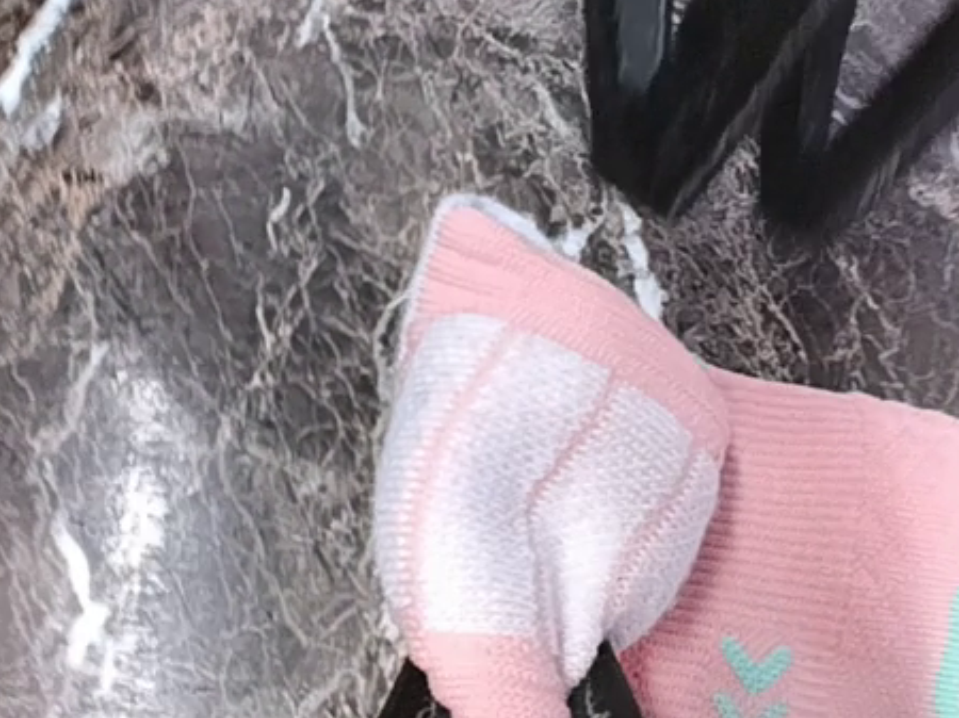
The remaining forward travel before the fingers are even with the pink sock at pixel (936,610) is 0.015 m.
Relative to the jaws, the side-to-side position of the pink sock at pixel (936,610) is 0.081 m to the right.
